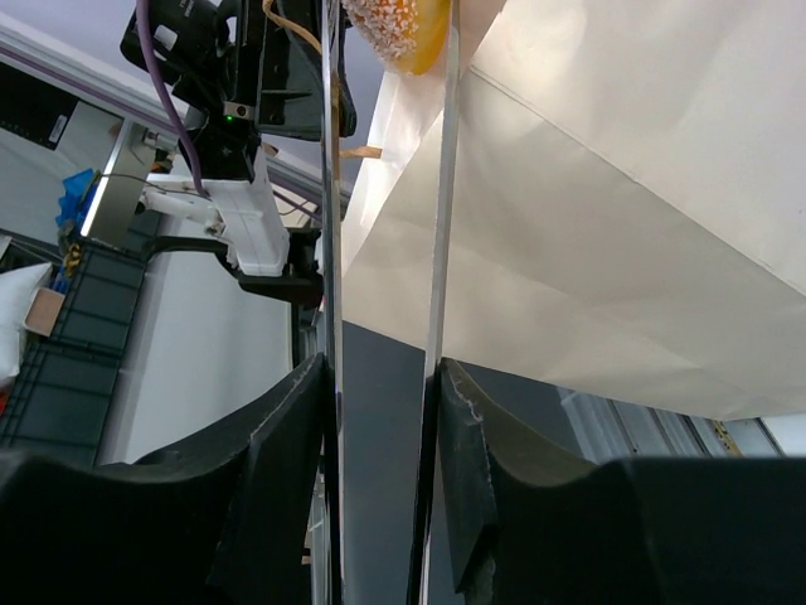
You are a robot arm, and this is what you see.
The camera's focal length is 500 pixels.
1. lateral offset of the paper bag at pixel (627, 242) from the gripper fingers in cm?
right: 9.1
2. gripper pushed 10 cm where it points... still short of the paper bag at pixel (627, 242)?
No
